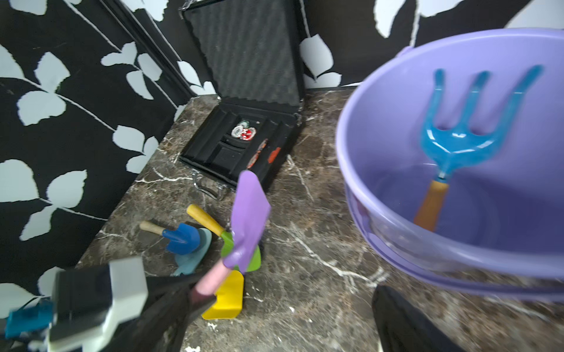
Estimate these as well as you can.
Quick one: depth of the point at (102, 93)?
57.4 cm
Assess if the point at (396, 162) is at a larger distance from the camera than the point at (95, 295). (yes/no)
yes
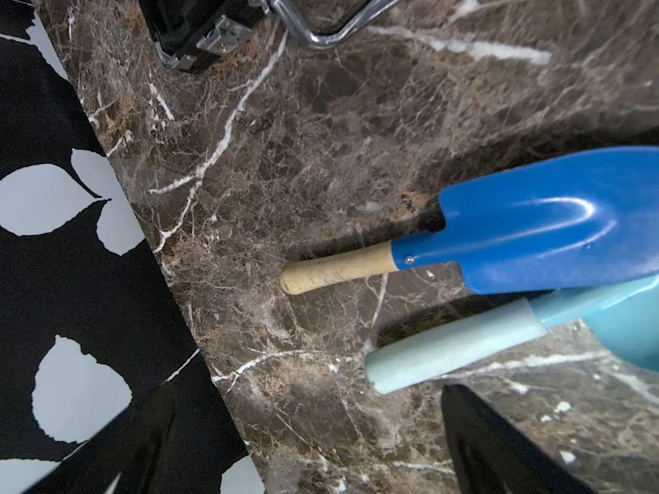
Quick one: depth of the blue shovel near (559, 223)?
12.7 cm
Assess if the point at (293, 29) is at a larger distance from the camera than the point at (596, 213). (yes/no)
yes
